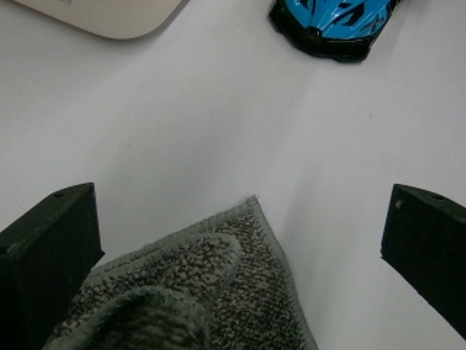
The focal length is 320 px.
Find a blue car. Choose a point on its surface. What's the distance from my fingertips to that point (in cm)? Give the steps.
Where the fingertips would meet: pixel (239, 196), depth: about 11.4 cm
Blue car: pixel (334, 28), depth: about 18.5 cm
Forward = object depth - fingertip depth = 18.5 - 11.4 = 7.1 cm
Right of the fingertips: about 6.2 cm
Down from the fingertips: about -9.4 cm
Total distance = sqrt(forward^2 + right^2 + down^2) = sqrt(7.1^2 + 6.2^2 + (-9.4)^2) = 13.3 cm
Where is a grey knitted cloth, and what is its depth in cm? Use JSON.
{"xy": [195, 293], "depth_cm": 9.4}
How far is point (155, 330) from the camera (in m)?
0.082
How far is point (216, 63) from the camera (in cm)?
19.2
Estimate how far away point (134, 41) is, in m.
0.196
